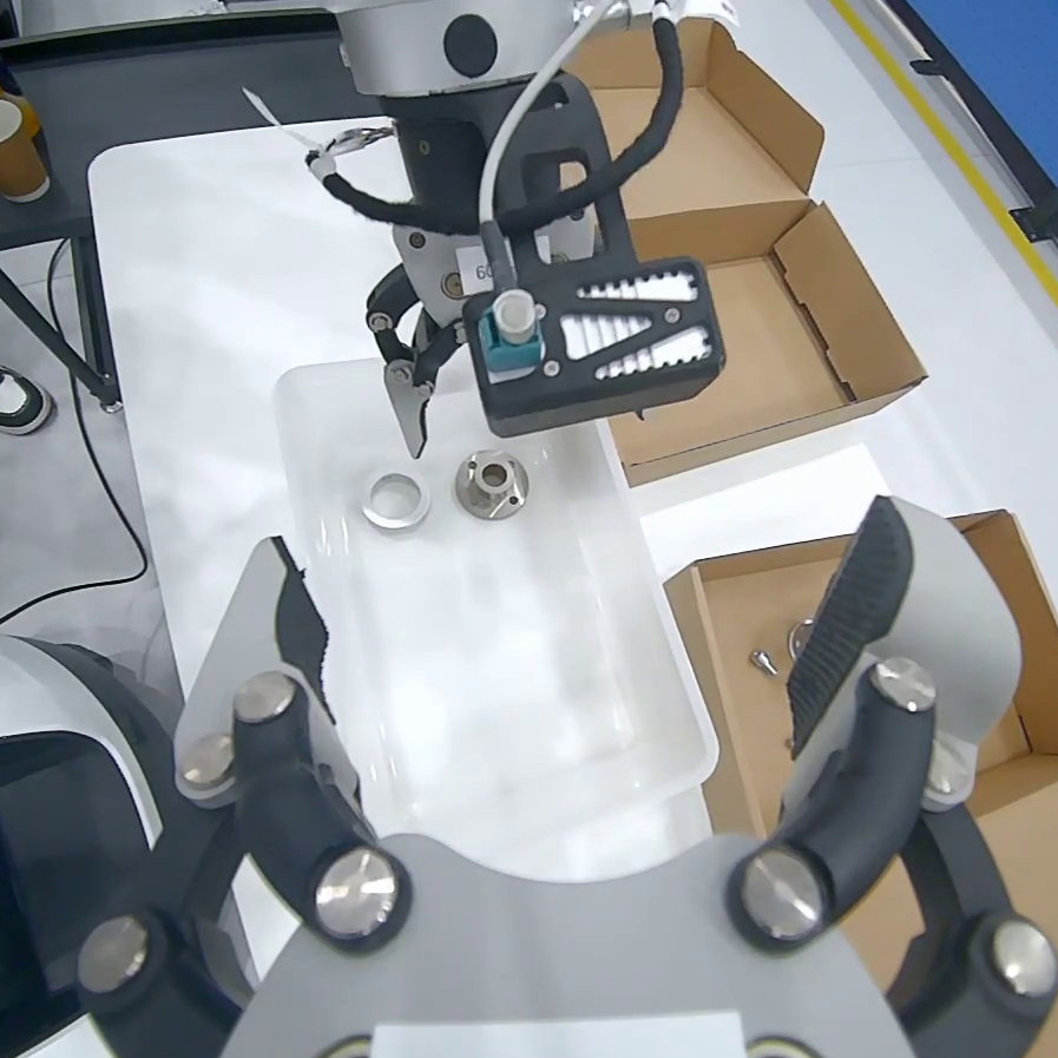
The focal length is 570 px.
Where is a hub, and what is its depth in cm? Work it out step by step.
Position in the image: (492, 484)
Endpoints: (455, 485), (527, 485)
Size in pixels = 527 − 455 = 72 px
Physical size ≈ 5.3 cm
Distance from the camera = focal length × physical size ÷ size in pixels = 570 × 5.3 ÷ 72 = 42.0 cm
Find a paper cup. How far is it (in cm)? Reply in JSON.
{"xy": [1, 146], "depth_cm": 57.1}
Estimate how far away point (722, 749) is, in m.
0.363
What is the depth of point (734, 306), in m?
0.560
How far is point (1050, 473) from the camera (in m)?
1.455
